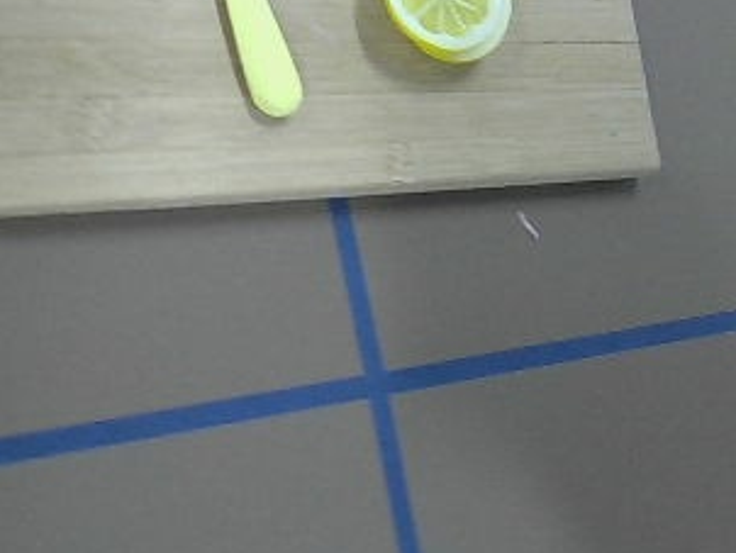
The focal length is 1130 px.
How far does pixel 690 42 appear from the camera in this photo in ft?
1.991

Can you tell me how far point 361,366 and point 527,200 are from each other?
0.120 m

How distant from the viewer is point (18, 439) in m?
0.416

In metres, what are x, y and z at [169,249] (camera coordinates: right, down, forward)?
(-0.081, -0.011, 0.456)

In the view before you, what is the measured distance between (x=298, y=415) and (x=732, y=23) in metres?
0.328

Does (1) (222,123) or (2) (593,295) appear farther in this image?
(2) (593,295)

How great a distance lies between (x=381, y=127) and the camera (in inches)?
19.47

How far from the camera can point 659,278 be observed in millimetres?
573

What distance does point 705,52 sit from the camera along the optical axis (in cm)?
61.1

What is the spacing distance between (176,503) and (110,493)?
2.7 cm

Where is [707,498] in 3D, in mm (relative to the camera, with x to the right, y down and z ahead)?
(161, 106, 566)

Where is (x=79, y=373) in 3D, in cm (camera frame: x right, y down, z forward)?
(-11.2, 3.8, 43.1)

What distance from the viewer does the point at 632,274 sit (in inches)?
22.26

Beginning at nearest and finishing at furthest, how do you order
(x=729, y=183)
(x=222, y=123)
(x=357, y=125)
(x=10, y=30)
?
(x=10, y=30)
(x=222, y=123)
(x=357, y=125)
(x=729, y=183)

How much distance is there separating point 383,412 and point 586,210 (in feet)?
0.487

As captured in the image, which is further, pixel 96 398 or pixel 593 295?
pixel 593 295

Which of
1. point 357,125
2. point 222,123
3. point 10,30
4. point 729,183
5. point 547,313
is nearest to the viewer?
point 10,30

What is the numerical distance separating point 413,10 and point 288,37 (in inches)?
2.14

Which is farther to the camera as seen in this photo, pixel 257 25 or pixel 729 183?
pixel 729 183

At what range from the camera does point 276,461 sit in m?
0.464

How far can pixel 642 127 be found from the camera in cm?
56.5

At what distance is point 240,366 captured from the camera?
0.463 m

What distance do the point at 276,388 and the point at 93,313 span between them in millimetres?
83
